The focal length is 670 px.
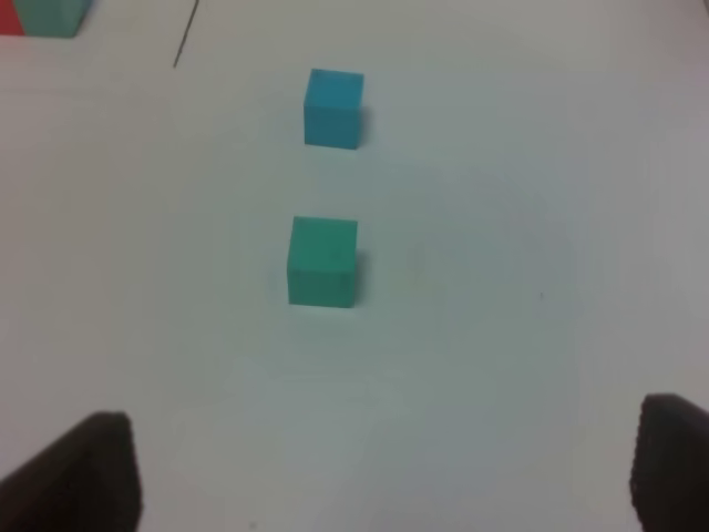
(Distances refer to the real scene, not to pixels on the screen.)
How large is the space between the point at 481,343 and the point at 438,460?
0.268ft

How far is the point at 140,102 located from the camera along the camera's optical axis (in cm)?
52.6

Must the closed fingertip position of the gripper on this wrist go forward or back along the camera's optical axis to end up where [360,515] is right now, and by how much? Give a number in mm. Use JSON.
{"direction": "forward", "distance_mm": 225}

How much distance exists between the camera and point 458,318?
1.389ft

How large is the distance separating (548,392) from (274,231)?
0.204 metres

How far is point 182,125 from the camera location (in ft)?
1.685

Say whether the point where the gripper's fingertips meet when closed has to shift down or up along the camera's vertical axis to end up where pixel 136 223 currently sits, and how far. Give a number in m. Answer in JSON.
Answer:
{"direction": "up", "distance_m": 0.059}

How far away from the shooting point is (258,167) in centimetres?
49.2

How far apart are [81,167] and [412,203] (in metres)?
0.235

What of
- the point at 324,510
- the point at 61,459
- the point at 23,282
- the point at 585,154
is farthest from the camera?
the point at 585,154

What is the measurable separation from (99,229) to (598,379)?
32.9cm

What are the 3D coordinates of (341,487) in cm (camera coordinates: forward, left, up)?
(35.4, 0.8, -11.5)

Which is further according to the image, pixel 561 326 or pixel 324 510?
pixel 561 326

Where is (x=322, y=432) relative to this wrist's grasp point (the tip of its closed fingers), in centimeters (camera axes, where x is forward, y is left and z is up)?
(25.1, 2.1, -6.1)

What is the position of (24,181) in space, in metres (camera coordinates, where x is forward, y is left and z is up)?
(0.468, 0.228, 0.059)

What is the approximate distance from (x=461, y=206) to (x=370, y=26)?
0.225m

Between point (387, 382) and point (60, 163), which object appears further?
point (60, 163)

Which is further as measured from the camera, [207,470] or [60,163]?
[60,163]

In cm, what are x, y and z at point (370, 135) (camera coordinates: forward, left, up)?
(52.3, -1.1, 10.2)

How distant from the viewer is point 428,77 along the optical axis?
0.572 m

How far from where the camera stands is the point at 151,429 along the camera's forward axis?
365mm

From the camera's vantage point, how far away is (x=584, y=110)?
0.559 meters

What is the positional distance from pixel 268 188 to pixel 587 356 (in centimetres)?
24.0

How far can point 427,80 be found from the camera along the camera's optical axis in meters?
0.569

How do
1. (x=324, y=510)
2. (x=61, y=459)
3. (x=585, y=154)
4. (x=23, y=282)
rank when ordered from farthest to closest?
(x=585, y=154), (x=23, y=282), (x=324, y=510), (x=61, y=459)

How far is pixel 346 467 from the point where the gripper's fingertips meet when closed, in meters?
0.252

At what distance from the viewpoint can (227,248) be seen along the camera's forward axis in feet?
1.459
